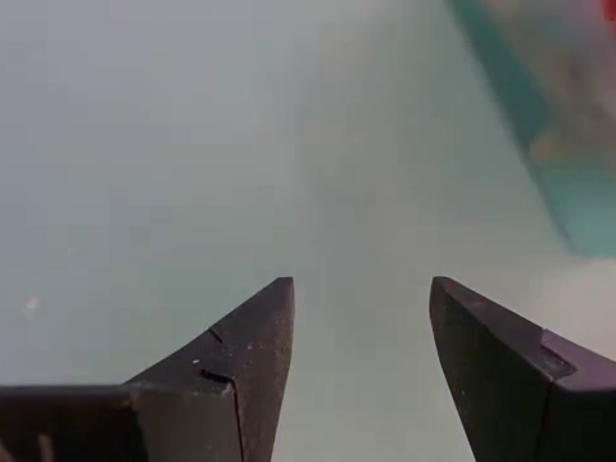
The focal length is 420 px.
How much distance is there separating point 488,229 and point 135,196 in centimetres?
15.4

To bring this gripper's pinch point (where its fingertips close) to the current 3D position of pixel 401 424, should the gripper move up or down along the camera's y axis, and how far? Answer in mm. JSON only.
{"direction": "down", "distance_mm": 63}

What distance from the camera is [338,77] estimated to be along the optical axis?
18.6 centimetres

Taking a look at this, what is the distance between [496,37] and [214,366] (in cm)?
18.9

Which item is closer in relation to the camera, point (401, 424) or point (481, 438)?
point (481, 438)

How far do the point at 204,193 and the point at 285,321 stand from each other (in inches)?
3.59

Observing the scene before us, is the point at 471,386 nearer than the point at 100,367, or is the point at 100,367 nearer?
the point at 471,386

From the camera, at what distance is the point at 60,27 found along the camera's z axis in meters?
0.17

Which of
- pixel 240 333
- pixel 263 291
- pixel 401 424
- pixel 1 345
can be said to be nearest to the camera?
pixel 240 333

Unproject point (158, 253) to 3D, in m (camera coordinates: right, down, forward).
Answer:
(-0.057, 0.009, 0.163)

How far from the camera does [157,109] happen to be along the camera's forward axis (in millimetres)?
169

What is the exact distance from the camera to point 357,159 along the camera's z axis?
0.601 ft

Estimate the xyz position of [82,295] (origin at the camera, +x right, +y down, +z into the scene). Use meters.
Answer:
(-0.082, 0.024, 0.156)

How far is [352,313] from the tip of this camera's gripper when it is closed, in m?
0.07

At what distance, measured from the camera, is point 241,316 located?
82mm

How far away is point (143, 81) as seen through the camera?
0.555ft

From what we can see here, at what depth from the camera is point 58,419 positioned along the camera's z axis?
36 millimetres

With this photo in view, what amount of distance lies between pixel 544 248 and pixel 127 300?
187 mm

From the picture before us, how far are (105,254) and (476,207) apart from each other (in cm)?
15.9

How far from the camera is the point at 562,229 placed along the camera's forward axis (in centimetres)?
19.7

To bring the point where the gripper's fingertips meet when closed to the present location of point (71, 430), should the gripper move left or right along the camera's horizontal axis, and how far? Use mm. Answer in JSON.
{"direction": "left", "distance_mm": 37}

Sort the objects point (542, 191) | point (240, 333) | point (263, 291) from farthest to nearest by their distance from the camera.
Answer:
point (542, 191), point (263, 291), point (240, 333)

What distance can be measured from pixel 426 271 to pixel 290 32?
0.397ft

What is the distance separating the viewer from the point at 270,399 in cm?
8.2

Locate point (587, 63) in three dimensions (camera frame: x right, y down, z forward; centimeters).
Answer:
(10.3, -6.2, 14.7)

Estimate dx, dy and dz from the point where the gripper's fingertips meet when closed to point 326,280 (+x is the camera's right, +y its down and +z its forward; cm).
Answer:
(-0.9, 0.2, 6.6)

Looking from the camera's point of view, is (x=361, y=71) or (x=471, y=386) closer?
(x=471, y=386)
